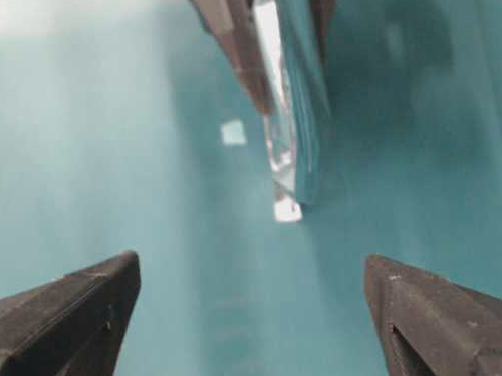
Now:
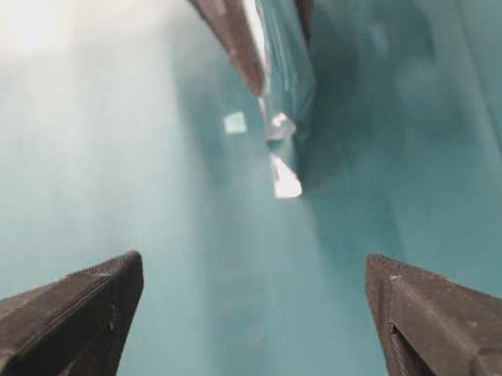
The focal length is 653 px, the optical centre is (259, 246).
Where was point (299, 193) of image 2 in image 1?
[300, 217]
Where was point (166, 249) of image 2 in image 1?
[158, 268]
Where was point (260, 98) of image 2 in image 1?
[265, 117]
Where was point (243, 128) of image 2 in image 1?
[242, 140]
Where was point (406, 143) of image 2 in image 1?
[415, 164]
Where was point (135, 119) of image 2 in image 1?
[124, 121]
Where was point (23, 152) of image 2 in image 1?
[1, 153]
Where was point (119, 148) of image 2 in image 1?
[107, 154]
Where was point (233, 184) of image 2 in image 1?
[230, 201]
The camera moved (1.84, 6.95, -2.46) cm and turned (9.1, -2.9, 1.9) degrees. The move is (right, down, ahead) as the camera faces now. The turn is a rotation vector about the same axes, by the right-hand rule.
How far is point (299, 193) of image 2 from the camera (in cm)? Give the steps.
Match in image 1: (300, 217)
Lens distortion: small
With the camera's turn undone = (300, 217) rotated by (-9.1, 2.9, -1.9) degrees = (334, 319)
Parallax in y = 319 − 193 = 126 px
Pixels from centre = 319 − 246 = 73 px
Depth = (focal length × move down − pixels from centre × move ahead) / parallax = (653 × 6.95 − 73 × (-2.46)) / 126 = (4538.35 − (-179.58)) / 126 = 4717.93 / 126 = 37.4 cm
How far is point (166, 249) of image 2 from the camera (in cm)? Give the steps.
Match in image 1: (158, 268)
Lens distortion: small
With the camera's turn undone = (158, 268) rotated by (-9.1, 2.9, -1.9) degrees = (193, 376)
Parallax in y = 376 − 249 = 127 px
Pixels from centre = 376 − 246 = 130 px
Depth = (focal length × move down − pixels from centre × move ahead) / parallax = (653 × 6.95 − 130 × (-2.46)) / 127 = (4538.35 − (-319.8)) / 127 = 4858.15 / 127 = 38.3 cm
